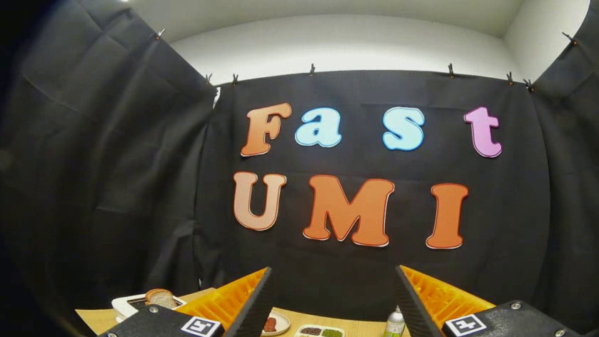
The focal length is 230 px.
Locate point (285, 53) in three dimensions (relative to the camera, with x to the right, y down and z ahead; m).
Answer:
(-0.169, -1.185, 1.891)

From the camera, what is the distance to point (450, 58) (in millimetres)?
1503

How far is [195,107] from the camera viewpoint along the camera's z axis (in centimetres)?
150.8

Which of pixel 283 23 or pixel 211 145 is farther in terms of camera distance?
pixel 283 23

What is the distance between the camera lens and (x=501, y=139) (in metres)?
0.831

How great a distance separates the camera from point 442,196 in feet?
2.770

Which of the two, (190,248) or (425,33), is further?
(425,33)

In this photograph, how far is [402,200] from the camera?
90.2 centimetres

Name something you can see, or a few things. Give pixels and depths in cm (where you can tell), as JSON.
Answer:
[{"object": "small bottle", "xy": [393, 328], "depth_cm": 48.9}, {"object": "brown bread slice", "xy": [161, 298], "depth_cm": 41.7}, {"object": "white toaster", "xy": [124, 305]}, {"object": "white divided dish", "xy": [318, 335], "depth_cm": 58.6}, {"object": "small plate", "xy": [280, 325], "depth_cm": 66.0}]

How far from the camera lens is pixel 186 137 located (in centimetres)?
138.4

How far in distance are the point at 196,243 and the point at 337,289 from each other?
0.854 meters

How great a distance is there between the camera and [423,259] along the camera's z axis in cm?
78.1

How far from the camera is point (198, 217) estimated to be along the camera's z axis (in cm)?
129.9

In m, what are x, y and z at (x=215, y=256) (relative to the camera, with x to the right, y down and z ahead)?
(-0.512, 0.582, 1.235)

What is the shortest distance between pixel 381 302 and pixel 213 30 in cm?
342.6

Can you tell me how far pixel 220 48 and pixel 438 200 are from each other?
266.9 cm

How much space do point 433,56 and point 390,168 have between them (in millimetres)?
1446

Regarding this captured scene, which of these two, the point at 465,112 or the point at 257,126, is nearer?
the point at 465,112
